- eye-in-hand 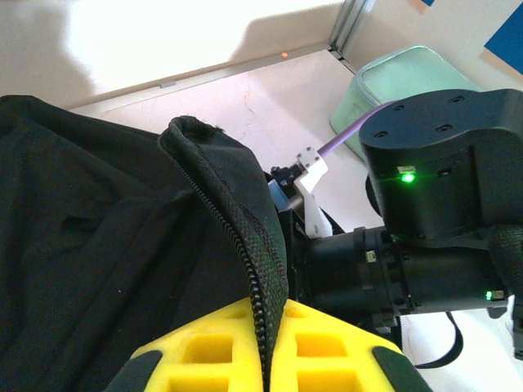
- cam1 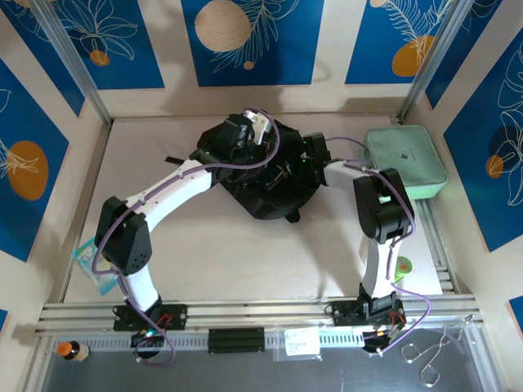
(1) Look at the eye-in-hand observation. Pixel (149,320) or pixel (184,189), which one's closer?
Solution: Pixel (149,320)
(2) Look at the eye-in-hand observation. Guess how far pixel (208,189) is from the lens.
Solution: About 83 millimeters
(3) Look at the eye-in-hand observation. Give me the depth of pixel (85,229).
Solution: About 268 millimeters
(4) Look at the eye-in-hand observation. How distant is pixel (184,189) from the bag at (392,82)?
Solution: About 329 millimeters
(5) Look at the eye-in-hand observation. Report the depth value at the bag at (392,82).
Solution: About 446 millimeters
